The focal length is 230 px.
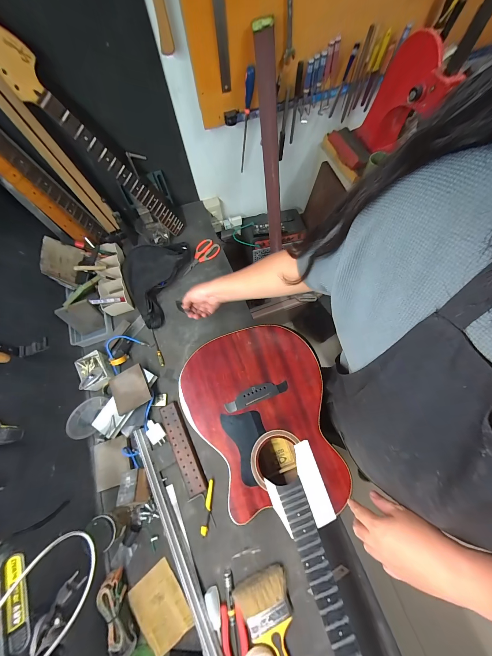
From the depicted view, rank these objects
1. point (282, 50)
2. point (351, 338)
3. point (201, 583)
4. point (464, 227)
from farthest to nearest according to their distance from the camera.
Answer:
point (282, 50), point (201, 583), point (351, 338), point (464, 227)

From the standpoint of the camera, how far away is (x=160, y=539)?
58.3cm

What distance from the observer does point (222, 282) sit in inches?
23.15

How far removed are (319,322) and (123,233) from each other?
3.908ft

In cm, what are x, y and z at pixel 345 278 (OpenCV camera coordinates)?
(12.0, -6.0, 27.4)

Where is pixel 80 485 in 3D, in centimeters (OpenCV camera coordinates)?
(-41.4, 39.5, 57.3)

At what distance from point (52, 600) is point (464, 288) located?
75.9 cm

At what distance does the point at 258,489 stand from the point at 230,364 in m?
0.298

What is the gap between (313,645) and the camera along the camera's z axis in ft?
1.671

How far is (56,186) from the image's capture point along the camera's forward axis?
734mm

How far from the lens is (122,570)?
56.1cm

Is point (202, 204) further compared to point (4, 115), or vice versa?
point (202, 204)

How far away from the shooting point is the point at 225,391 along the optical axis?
597 mm

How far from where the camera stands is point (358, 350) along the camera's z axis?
11.93 inches

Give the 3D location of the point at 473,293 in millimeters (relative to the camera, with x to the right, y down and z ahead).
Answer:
(178, -27, 179)

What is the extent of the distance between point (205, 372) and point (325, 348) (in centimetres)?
111.7

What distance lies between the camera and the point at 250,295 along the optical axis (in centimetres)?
57.7

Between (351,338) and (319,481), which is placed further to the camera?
(319,481)

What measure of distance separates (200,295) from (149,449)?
456 millimetres

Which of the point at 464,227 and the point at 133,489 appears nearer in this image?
the point at 464,227

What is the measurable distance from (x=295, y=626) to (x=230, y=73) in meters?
1.370

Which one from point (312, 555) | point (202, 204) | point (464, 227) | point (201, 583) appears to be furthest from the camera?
point (202, 204)

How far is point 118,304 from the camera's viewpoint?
773mm
